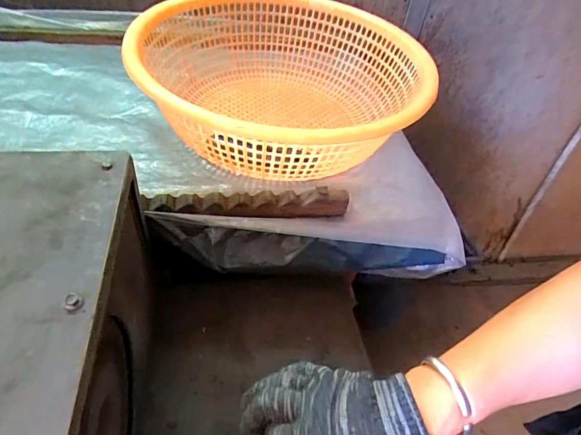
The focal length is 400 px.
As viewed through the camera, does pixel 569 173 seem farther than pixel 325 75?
Yes

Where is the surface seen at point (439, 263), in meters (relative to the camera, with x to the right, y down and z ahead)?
(0.192, 0.058, 0.521)

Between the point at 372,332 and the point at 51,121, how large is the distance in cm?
125.6

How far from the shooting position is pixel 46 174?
339 millimetres

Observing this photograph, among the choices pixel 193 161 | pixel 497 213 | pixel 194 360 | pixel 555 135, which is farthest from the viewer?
pixel 497 213

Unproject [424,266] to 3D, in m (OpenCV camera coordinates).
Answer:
(0.171, 0.062, 0.519)

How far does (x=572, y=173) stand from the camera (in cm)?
132.7

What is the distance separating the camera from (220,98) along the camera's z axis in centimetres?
64.5

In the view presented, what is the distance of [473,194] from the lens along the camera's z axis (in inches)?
53.22

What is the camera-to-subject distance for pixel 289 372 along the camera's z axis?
364 mm

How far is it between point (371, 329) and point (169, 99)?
1.260m

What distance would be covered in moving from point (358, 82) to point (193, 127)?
13.73 inches

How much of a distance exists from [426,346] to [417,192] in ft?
3.681

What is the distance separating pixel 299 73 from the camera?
0.715 m

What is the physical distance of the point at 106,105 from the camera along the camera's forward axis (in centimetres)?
59.2

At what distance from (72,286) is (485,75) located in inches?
42.68

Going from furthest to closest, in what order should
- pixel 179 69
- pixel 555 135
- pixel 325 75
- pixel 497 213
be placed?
pixel 497 213 → pixel 555 135 → pixel 325 75 → pixel 179 69

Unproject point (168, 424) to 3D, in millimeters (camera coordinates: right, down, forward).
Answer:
(-127, 214, 413)

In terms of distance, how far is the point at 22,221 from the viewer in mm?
294

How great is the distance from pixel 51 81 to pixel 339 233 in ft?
1.683

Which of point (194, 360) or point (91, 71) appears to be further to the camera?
point (91, 71)

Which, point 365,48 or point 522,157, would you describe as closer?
point 365,48

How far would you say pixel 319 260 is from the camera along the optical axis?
1.610ft
